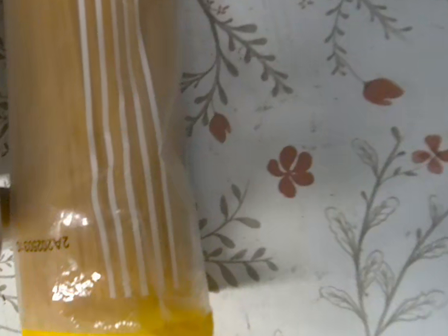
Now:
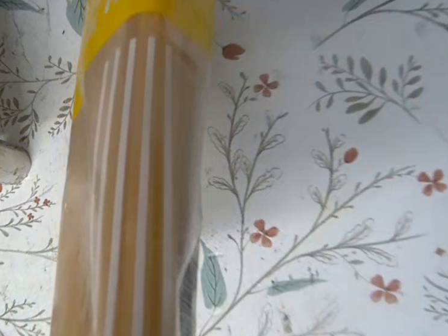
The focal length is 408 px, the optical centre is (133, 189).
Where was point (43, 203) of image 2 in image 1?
hidden
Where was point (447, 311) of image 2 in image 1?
out of view
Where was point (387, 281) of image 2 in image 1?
out of view
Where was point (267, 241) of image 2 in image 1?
out of view
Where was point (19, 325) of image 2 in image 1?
out of view
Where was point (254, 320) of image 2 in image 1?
out of view
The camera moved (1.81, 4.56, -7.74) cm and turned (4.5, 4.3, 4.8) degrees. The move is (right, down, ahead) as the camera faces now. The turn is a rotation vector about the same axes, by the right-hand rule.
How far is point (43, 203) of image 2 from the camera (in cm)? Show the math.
Same point in image 1: hidden, so can't triangulate
Estimated depth ≈ 25.3 cm
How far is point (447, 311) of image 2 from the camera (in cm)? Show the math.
Same point in image 1: out of view, so can't triangulate
Estimated depth ≈ 19.5 cm
